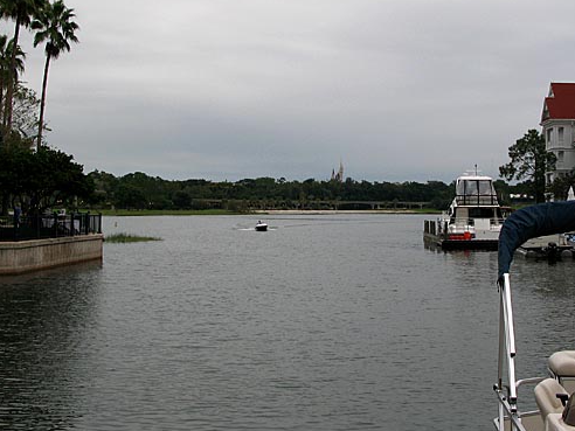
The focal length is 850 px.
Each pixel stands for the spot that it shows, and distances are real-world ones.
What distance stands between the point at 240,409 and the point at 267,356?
4849 mm

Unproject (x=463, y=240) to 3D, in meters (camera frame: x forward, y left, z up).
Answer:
(60.26, -12.60, -1.75)

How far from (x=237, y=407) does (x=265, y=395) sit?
992mm

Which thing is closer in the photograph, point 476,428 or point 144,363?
point 476,428

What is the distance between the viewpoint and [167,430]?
13.2m

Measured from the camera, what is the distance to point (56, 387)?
53.3ft

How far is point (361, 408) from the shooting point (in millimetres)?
14611

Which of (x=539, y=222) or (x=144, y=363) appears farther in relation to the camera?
(x=144, y=363)

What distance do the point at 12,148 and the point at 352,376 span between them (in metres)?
35.3

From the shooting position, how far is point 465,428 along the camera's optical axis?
13261 millimetres

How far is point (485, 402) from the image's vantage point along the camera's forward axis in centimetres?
1492

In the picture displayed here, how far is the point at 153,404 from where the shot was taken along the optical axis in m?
14.8

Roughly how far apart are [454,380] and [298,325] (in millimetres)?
8169

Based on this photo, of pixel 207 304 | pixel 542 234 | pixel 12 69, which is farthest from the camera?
pixel 12 69

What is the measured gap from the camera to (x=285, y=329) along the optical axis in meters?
23.5

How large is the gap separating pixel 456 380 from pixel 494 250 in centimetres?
4635

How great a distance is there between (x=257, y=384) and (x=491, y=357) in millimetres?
5743

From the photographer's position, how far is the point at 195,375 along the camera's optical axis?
1741 centimetres

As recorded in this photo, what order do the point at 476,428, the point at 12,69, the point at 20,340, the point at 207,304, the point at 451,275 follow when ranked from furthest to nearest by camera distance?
the point at 12,69, the point at 451,275, the point at 207,304, the point at 20,340, the point at 476,428

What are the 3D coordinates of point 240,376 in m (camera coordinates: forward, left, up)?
(17.29, 0.95, -3.26)

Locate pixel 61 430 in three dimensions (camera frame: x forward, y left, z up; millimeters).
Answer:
(13232, 3472, -3302)

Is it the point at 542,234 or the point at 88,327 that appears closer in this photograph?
the point at 542,234

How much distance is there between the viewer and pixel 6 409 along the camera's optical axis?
573 inches
